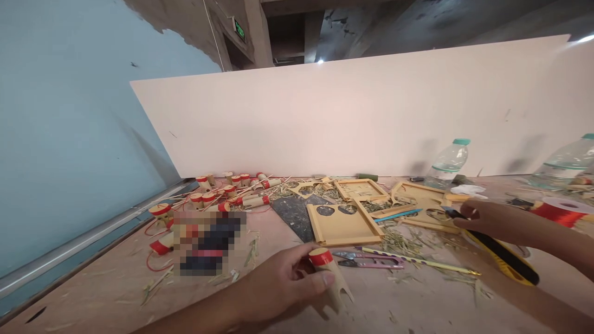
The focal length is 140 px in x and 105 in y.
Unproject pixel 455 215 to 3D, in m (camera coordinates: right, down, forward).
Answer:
(0.358, 0.142, 0.317)

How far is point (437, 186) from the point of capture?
0.495m

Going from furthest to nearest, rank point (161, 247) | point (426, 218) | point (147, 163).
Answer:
point (147, 163) → point (426, 218) → point (161, 247)

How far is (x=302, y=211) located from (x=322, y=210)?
5.4 cm

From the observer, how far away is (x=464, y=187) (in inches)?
17.89

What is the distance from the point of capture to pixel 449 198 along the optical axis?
42.0 centimetres

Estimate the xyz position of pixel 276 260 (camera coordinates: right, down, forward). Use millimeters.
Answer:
(-24, 173, 199)

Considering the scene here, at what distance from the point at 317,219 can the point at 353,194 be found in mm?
174

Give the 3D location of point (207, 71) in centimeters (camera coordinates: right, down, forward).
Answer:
(-75.5, -111.4, 125.7)

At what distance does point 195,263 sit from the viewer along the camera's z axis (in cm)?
28.1

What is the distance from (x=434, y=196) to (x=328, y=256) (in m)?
0.440

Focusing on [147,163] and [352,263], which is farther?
[147,163]

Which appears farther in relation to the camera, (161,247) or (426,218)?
(426,218)

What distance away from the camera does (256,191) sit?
50.9cm

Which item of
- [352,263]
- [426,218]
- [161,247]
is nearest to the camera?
[352,263]

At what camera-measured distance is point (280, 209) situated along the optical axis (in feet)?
1.363

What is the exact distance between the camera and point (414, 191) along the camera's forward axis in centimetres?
46.9

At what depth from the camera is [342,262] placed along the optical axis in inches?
10.33

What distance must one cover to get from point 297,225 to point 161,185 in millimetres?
828

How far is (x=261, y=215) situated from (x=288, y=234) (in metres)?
0.108

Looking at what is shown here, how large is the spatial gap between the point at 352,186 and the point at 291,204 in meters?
0.242

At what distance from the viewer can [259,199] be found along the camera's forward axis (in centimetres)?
43.8
